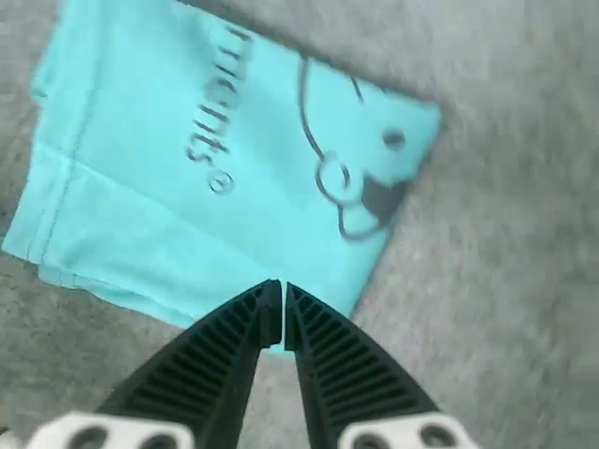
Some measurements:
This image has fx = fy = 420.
Which is nearer to the camera, would you say: the grey felt at (505, 282) or the point at (370, 23)? Reply in plain English. The point at (370, 23).
How far is the point at (95, 210) from me, looking through this camera? Answer in centimetres. A rough figure will do. Reply in plain English. The camera is 22 cm from the point at (95, 210).
From this vantage point, how far off is the point at (47, 398)? Answer in centimetres. A rough figure will do. Reply in plain English. The camera is 25 cm from the point at (47, 398).
What's the depth of the point at (254, 307) in this frame? Answer in centimetres. A rough figure will do. Reply in plain English. 12 cm from the camera.
Tell me if the point at (400, 316) is nearer to the camera than 20 cm. no
